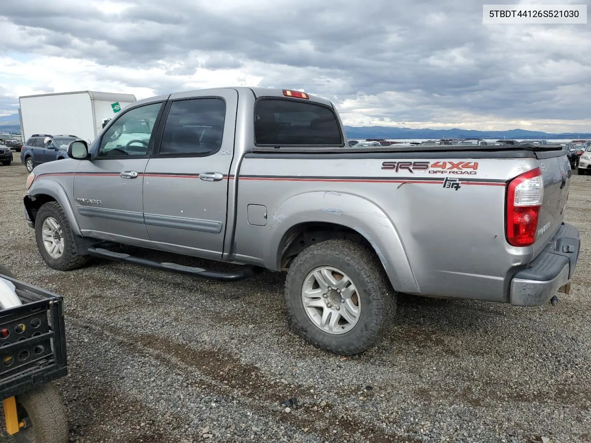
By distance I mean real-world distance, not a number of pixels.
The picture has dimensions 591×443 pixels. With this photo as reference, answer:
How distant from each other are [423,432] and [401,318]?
158 centimetres

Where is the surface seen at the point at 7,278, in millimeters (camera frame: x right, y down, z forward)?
(-1604, 318, 2623)

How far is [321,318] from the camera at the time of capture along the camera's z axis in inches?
135

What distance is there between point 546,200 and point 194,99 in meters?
2.93

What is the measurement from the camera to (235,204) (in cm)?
371

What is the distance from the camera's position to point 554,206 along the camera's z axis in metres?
3.20

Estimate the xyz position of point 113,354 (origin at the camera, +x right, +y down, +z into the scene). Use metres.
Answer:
(-1.30, 0.95, 3.37)

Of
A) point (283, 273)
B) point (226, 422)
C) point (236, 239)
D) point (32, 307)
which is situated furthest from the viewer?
point (283, 273)

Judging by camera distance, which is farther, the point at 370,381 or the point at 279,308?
the point at 279,308

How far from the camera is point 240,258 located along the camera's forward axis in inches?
152

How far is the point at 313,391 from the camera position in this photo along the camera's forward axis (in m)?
2.92

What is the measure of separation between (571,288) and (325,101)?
319 centimetres

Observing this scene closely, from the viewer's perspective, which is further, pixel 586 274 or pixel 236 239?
pixel 586 274

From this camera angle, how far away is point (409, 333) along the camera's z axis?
3764mm

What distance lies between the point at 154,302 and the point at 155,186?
1.09 meters

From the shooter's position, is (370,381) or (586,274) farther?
(586,274)

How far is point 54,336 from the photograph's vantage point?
221 centimetres

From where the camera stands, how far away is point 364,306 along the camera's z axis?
3.15 metres

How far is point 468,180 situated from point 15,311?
2.39 meters

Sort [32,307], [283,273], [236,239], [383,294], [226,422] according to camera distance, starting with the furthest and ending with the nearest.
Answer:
[283,273] > [236,239] > [383,294] > [226,422] > [32,307]

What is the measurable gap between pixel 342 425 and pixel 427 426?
461 millimetres

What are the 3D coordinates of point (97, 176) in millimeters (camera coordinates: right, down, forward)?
(-1989, -447, 4723)

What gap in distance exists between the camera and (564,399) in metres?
2.83
